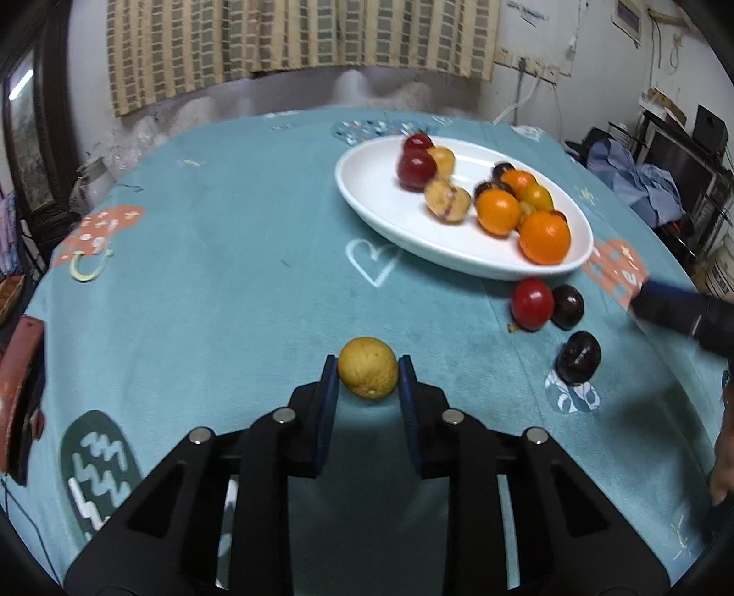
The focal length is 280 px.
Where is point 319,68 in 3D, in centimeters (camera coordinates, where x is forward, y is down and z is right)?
(76.0, -79.6, -16.6)

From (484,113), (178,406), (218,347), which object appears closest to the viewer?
(178,406)

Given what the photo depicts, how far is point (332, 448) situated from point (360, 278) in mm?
111

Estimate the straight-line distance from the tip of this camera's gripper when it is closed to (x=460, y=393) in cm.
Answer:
5.4

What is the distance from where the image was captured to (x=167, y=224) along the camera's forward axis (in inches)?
8.83

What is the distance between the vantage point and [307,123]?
43.7 centimetres

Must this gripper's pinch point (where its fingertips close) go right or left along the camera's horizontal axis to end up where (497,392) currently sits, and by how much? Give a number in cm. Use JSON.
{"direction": "right", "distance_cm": 7.2}

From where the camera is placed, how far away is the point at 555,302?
0.533ft

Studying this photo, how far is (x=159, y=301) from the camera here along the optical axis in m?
0.16

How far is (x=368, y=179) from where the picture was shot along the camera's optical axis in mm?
267

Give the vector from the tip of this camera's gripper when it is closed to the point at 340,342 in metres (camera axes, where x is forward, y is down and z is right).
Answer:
(0.025, -0.006, -0.014)

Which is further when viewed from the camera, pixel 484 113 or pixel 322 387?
pixel 484 113

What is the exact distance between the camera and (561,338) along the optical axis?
0.521 feet

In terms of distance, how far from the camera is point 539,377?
141 millimetres

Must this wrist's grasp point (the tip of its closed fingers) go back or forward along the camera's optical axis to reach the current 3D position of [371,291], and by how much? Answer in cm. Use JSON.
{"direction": "forward", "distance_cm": 5.3}

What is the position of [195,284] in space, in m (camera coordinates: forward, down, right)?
(0.177, -0.005, -0.124)

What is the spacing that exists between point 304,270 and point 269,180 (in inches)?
6.01

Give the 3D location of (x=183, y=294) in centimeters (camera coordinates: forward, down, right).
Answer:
(17.1, 0.2, -13.1)

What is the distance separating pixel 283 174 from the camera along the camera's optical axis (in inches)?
11.44

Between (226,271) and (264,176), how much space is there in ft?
0.51

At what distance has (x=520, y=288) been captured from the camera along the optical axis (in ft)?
0.54

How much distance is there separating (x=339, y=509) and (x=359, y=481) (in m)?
0.02

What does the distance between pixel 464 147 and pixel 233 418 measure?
1.235 feet

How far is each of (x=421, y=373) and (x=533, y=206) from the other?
20.0cm

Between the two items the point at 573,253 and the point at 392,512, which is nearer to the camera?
the point at 392,512

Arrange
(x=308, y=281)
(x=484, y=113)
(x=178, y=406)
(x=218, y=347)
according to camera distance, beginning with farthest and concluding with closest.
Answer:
(x=484, y=113) > (x=308, y=281) > (x=218, y=347) > (x=178, y=406)

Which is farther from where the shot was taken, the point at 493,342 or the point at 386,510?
the point at 493,342
